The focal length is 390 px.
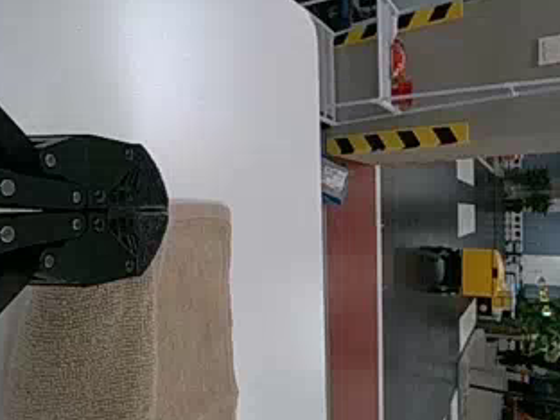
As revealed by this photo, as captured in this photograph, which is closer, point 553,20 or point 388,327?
point 553,20

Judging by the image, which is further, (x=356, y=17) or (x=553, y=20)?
(x=356, y=17)

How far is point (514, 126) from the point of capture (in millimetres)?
1768

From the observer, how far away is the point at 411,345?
3.863 meters

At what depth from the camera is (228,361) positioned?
1.312 feet

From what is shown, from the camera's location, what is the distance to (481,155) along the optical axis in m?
2.373

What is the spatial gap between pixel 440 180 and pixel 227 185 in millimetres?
5228

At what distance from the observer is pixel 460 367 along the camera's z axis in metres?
5.899

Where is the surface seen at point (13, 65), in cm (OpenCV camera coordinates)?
(-17.5, -9.5, 26.1)

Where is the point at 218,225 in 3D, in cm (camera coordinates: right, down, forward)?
(-6.0, 1.5, 38.5)

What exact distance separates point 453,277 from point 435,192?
1.081m

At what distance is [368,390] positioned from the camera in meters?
2.888

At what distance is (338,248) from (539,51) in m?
1.500

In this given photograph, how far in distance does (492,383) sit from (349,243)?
4.841 meters

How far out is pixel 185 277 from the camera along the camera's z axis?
0.346 metres

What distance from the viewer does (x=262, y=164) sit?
47.0 centimetres

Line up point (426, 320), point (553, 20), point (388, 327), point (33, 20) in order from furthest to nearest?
point (426, 320), point (388, 327), point (553, 20), point (33, 20)

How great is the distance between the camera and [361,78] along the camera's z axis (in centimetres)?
219.7

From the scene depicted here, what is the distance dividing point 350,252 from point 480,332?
20.479 feet

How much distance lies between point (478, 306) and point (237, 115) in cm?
877.2

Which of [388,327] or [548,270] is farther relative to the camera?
[548,270]

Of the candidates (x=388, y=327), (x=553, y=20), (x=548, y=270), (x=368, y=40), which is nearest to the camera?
(x=553, y=20)

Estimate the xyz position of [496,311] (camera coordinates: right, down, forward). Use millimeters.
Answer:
(4439, 2082, 7719)
